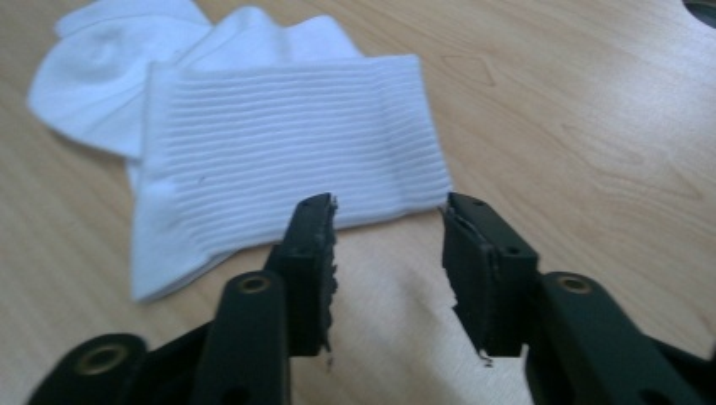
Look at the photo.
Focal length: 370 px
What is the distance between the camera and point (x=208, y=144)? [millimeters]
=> 153 mm from the camera.
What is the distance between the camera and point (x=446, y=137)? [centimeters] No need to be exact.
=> Somewhere near 17 cm.
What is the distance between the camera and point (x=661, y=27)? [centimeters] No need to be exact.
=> It's roughly 20 cm from the lens.
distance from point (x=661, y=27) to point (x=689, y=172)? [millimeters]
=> Looks like 91 mm.
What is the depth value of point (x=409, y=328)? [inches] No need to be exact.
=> It's about 5 in away.
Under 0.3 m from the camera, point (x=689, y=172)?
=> yep
